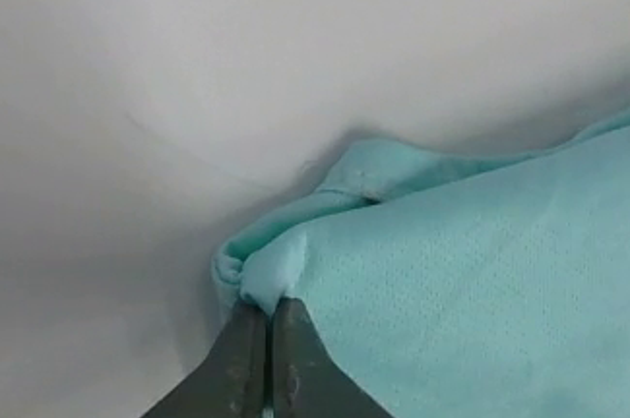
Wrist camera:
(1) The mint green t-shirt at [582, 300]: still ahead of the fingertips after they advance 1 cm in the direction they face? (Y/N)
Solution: Y
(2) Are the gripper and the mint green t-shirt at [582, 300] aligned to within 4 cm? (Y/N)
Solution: N
